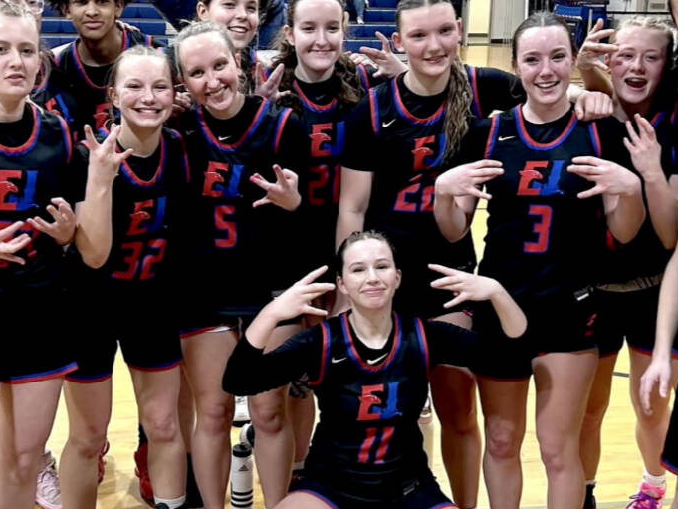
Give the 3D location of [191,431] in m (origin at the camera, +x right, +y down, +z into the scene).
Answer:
(-0.55, 0.66, 3.55)

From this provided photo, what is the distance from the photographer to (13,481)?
273cm

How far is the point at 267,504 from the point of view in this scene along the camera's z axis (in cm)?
326

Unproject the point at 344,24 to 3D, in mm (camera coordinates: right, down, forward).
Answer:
(20, -776, 3294)

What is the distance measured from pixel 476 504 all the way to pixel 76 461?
1378 mm

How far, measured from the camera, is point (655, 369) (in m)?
2.67

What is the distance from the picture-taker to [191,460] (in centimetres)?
348

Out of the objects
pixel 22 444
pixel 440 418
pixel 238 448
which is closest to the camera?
pixel 22 444

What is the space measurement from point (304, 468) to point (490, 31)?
74.6 ft

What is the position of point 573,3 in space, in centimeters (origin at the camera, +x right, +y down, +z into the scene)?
(522, -557, 2177)

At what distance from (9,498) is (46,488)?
101cm

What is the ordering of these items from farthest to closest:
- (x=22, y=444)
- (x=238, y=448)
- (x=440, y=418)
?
(x=238, y=448)
(x=440, y=418)
(x=22, y=444)

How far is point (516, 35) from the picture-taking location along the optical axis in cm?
290

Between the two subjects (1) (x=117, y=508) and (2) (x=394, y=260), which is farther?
(1) (x=117, y=508)

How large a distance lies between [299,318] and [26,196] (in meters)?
0.98

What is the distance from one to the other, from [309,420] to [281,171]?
3.55 feet

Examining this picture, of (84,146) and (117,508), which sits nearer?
(84,146)

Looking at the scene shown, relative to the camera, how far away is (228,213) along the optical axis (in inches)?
120

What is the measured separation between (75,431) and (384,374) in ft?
3.25

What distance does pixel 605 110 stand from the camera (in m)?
2.82

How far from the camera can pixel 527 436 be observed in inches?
172

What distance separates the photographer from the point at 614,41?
3171 mm
